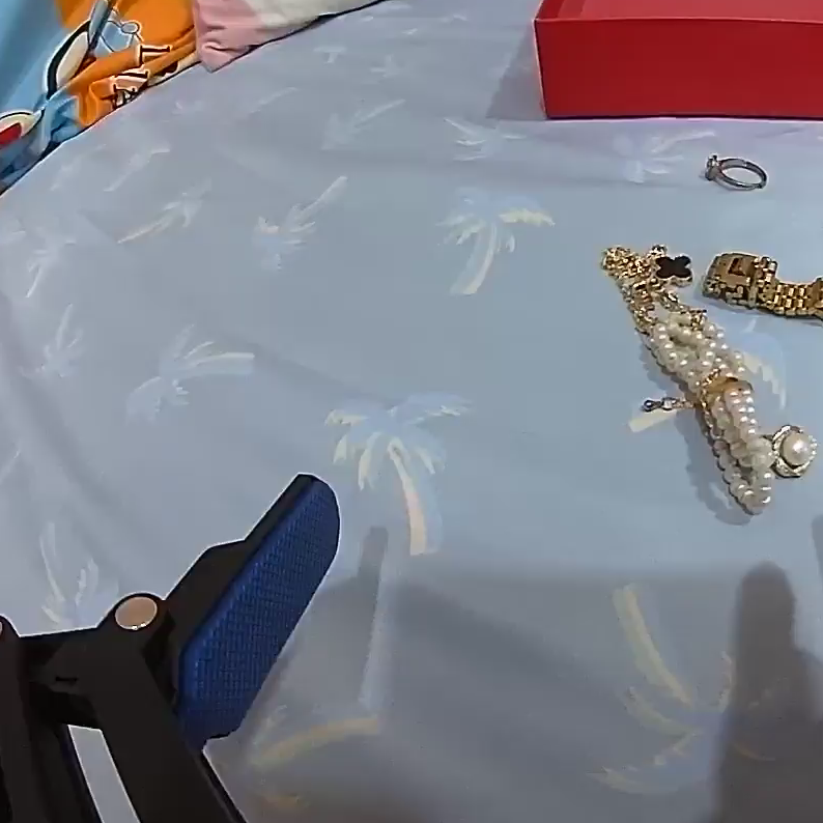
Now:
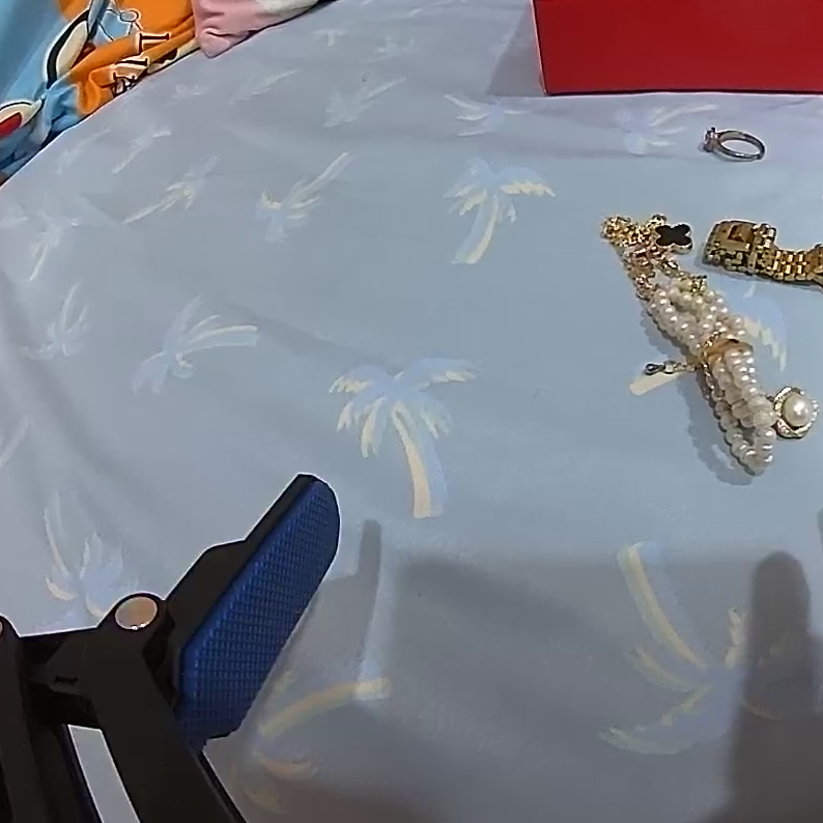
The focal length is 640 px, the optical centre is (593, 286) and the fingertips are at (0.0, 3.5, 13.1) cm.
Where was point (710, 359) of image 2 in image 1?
[709, 398]
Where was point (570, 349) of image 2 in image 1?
[567, 385]
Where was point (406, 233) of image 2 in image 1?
[403, 262]
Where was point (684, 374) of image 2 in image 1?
[683, 411]
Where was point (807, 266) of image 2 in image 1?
[809, 301]
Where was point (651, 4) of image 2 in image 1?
[653, 30]
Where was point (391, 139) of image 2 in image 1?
[388, 163]
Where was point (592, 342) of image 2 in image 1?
[588, 379]
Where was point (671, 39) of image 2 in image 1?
[673, 65]
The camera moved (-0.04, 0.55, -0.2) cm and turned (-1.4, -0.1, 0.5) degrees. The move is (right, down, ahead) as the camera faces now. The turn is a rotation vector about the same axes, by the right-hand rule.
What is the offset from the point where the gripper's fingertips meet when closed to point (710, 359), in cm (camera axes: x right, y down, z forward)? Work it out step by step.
Same point in image 1: (709, 398)
Lens distortion: small
Corrected for the turn = (709, 398) rotated by (1.4, 0.1, -0.5) degrees = (711, 381)
Parallax in y = 381 - 359 = 22 px
Pixels from centre = 381 - 286 = 95 px
Depth = (focal length * move down - pixels from centre * move ahead) / parallax = (640 * 0.55 - 95 * (-0.2)) / 22 = (352 - (-19)) / 22 = 371 / 22 = 16.9 cm
Right of the camera = (x - centre x) * depth / focal length = (710 - 593) * 16.9 / 640 = 3.1 cm
Down from the camera = (y - centre y) * depth / focal length = (359 - 286) * 16.9 / 640 = 1.9 cm
Offset = (right, down, depth) - fingertips = (3.1, 1.9, 16.9) - (0.0, 3.5, 13.1) = (3.1, -1.6, 3.8) cm
Between the fingers? no
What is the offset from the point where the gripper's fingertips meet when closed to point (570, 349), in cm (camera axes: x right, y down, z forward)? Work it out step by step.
Same point in image 1: (567, 385)
Lens distortion: small
Corrected for the turn = (567, 385) rotated by (1.4, 0.1, -0.5) degrees = (569, 369)
Parallax in y = 369 - 349 = 20 px
Pixels from centre = 369 - 286 = 83 px
Depth = (focal length * move down - pixels from centre * move ahead) / parallax = (640 * 0.55 - 83 * (-0.2)) / 20 = (352 - (-16.6)) / 20 = 368.6 / 20 = 18.4 cm
Right of the camera = (x - centre x) * depth / focal length = (570 - 593) * 18.4 / 640 = -0.7 cm
Down from the camera = (y - centre y) * depth / focal length = (349 - 286) * 18.4 / 640 = 1.8 cm
Offset = (right, down, depth) - fingertips = (-0.7, 1.8, 18.4) - (0.0, 3.5, 13.1) = (-0.7, -1.7, 5.3) cm
Between the fingers? no
